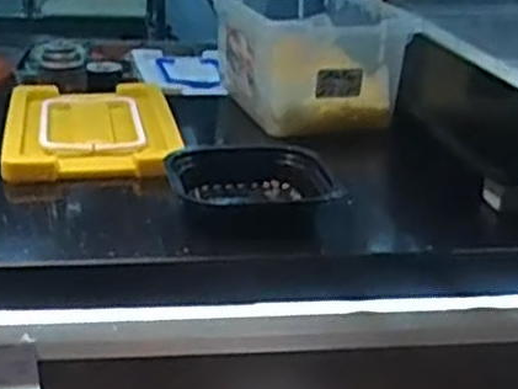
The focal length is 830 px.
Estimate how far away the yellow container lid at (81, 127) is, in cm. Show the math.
Endpoints: (1, 144), (183, 140)
True size ~ 18.5 cm
Apparent size = sqrt((183 - 1)**2 + (144 - 140)**2) = 182 px
Distance from the camera = focal length * true size / apparent size = 830 * 18.5 / 182 = 84.4 cm
